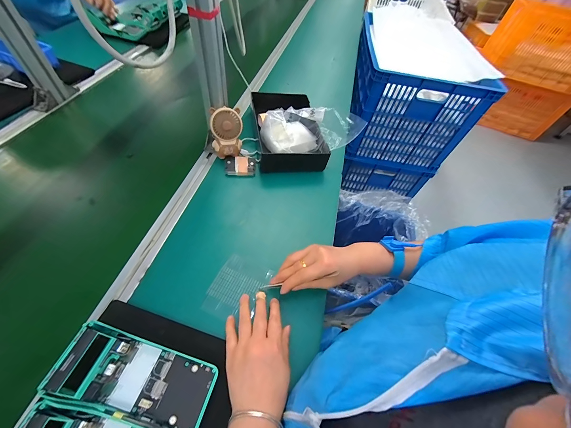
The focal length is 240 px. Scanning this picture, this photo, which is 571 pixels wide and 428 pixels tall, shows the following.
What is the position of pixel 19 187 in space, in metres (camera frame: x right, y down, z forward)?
(-0.593, -0.060, 0.540)

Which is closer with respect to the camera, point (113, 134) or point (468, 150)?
point (113, 134)

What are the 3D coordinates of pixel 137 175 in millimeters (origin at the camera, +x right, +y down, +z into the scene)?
(-398, -104, 649)

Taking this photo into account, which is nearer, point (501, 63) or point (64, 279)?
point (64, 279)

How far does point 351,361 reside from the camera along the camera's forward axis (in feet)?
0.81

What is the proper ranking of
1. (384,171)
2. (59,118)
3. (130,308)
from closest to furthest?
(130,308), (59,118), (384,171)

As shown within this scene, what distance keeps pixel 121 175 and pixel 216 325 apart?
48.9cm

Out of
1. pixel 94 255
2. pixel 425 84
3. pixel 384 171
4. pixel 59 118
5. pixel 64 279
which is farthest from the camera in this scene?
pixel 384 171

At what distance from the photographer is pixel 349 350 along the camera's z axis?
0.26 m

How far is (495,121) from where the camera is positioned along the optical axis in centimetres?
210.7

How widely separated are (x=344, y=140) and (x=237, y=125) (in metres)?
0.25

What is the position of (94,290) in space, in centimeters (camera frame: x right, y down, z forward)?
(-41.6, 16.7, 52.6)

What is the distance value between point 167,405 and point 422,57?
151.1 cm

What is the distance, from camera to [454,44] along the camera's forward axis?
1.08m

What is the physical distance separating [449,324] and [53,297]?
0.66 m

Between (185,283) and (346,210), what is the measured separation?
50.4 centimetres

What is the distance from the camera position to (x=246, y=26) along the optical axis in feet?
5.26

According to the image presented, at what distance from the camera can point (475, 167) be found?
2211 millimetres

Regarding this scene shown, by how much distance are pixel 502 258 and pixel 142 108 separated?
0.77 meters

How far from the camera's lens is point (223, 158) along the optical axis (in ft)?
1.82

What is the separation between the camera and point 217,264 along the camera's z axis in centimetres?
42.6

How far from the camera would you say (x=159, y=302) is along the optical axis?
0.38 meters

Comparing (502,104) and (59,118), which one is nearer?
(59,118)
